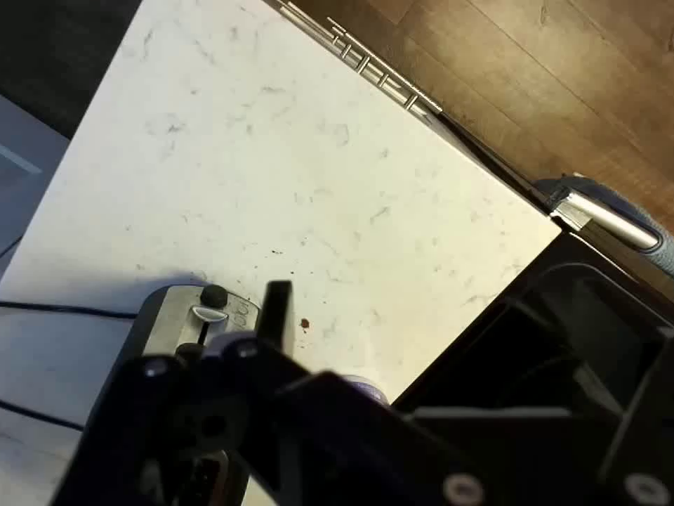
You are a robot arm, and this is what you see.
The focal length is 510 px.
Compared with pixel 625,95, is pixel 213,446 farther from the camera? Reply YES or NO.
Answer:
NO
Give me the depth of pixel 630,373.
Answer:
roughly 13.0 cm
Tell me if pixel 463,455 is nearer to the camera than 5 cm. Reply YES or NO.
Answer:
NO
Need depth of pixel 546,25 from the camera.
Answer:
roughly 135.1 cm
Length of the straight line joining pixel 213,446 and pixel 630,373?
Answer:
roughly 10.3 cm
